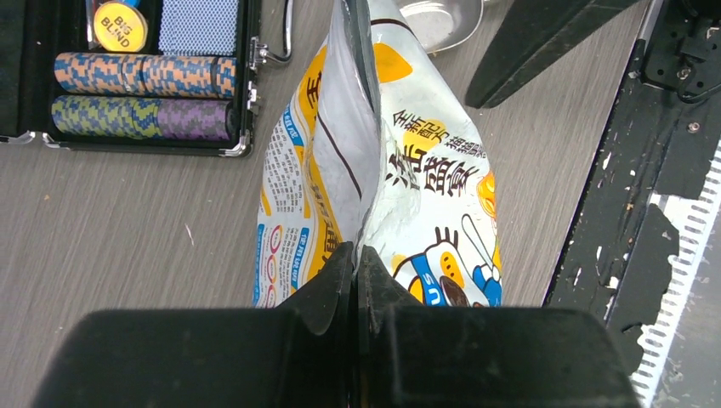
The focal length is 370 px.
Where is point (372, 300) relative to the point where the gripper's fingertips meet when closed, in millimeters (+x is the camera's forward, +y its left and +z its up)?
(-63, -6, -4)

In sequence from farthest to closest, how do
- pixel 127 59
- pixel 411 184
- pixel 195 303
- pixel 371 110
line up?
1. pixel 195 303
2. pixel 127 59
3. pixel 411 184
4. pixel 371 110

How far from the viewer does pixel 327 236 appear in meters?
0.162

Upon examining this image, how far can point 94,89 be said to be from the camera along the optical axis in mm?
364

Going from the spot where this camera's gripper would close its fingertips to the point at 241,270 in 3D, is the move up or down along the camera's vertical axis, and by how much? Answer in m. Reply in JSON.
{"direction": "down", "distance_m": 0.052}

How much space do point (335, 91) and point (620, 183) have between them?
14.62 inches

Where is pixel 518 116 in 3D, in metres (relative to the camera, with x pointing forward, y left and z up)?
(0.382, -0.165, 0.092)

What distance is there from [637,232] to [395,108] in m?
0.347

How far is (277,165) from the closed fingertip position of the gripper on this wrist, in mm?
82

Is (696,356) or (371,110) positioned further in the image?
(696,356)

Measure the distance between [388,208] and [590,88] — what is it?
0.334 m

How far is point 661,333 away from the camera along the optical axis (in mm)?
369

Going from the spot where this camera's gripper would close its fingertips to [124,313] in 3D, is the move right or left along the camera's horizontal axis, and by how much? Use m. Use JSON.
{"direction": "left", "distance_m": 0.019}

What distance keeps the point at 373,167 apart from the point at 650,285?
38.7 cm

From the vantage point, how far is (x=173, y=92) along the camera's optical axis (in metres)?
0.360

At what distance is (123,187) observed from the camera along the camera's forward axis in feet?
1.305

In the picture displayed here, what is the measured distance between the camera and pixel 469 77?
0.385 meters

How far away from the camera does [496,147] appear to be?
1.254ft

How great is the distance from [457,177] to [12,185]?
18.92 inches

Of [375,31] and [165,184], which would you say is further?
[165,184]

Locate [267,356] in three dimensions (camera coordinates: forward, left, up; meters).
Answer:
(0.032, 0.008, -0.013)

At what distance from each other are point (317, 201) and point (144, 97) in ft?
1.007

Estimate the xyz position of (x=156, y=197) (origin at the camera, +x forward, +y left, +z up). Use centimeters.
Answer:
(39.6, 22.2, 0.8)

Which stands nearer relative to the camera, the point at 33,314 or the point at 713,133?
the point at 713,133

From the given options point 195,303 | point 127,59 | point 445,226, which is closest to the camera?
point 445,226

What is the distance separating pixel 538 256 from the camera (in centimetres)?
37.8

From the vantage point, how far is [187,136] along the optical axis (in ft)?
1.183
